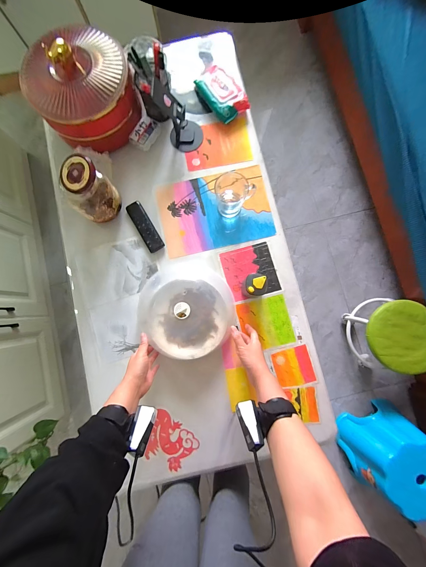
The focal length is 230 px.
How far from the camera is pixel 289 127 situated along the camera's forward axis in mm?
1168

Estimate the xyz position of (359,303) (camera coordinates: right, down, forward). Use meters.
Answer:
(0.664, 0.091, 1.052)

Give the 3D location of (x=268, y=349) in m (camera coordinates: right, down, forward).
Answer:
(0.143, 0.171, 0.599)

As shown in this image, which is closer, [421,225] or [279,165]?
[421,225]

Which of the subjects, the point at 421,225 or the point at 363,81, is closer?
the point at 421,225

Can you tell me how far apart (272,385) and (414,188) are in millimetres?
843

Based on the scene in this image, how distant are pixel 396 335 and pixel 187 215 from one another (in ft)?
2.673

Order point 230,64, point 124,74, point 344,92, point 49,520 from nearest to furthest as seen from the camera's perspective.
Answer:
point 49,520 → point 124,74 → point 230,64 → point 344,92

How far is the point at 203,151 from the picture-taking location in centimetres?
66.2

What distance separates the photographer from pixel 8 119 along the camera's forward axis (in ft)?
4.130

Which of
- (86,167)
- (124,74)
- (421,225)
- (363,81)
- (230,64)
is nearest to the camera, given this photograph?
(86,167)

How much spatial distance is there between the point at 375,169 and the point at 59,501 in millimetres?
1362

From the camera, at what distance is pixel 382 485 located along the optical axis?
2.566ft

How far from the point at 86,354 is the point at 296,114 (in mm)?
1421

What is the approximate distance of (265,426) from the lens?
380 mm

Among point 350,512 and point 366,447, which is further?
point 366,447

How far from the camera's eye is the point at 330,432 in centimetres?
56.8

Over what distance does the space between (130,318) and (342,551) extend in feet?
1.786

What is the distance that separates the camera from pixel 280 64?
1.200 metres

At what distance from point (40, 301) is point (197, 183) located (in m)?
0.850

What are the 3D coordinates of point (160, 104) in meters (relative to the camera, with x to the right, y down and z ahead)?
(-0.127, -0.428, 0.557)

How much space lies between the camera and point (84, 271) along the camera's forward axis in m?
0.636

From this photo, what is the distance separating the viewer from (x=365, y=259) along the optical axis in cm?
108.5
